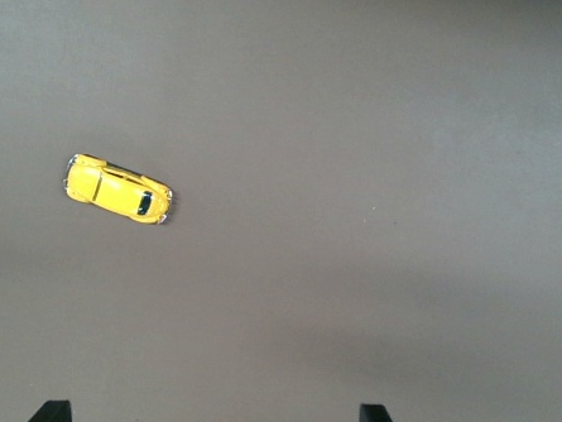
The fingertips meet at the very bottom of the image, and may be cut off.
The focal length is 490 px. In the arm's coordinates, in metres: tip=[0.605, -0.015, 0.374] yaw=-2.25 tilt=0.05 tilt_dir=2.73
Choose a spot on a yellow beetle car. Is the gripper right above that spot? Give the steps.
Yellow beetle car: pixel (95, 181)
Going straight down, the gripper lands at: (233, 234)
Error right in the image ≈ -0.138 m
Error up in the image ≈ 0.061 m
Image right, in the arm's axes = (cos(yaw), sin(yaw)) = (cos(-2.25), sin(-2.25)) = (-0.628, -0.778)
Image up, in the arm's axes = (-sin(yaw), cos(yaw)) = (0.778, -0.628)
Move = error right * image right + error up * image up = -0.138 * (-0.628, -0.778) + 0.061 * (0.778, -0.628) = (0.134, 0.069) m
Goal = tip + move = (0.605, -0.015) + (0.134, 0.069) = (0.739, 0.054) m
Distance to move = sqrt(0.134^2 + 0.069^2) = 0.151 m
Lined up (within 0.02 m)? 0.151 >= 0.02, so no
